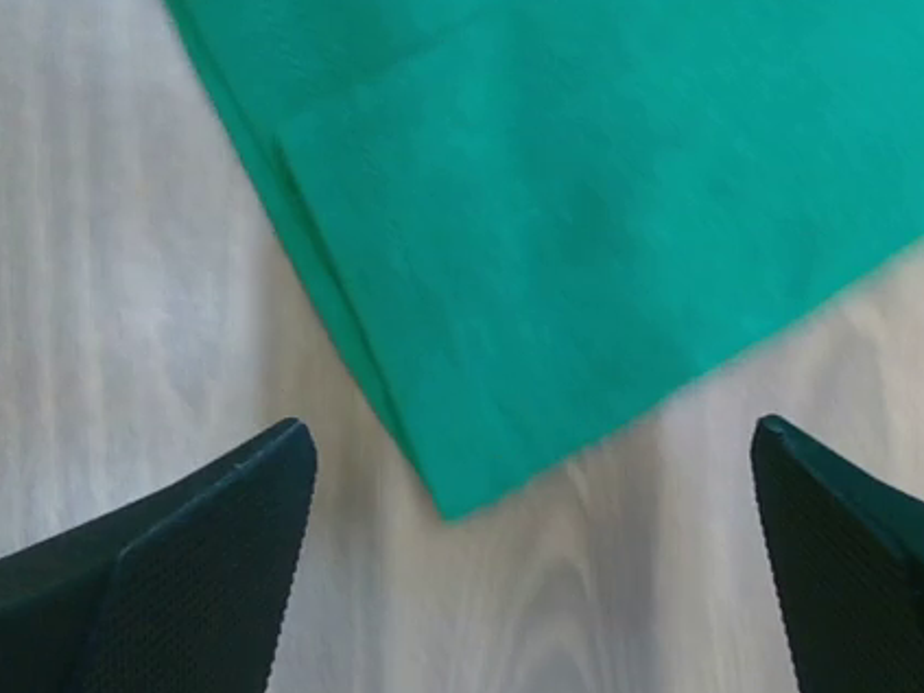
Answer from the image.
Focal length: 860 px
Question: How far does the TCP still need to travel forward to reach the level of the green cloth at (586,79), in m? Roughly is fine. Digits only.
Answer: 0.07

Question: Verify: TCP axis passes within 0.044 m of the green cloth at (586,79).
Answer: Yes

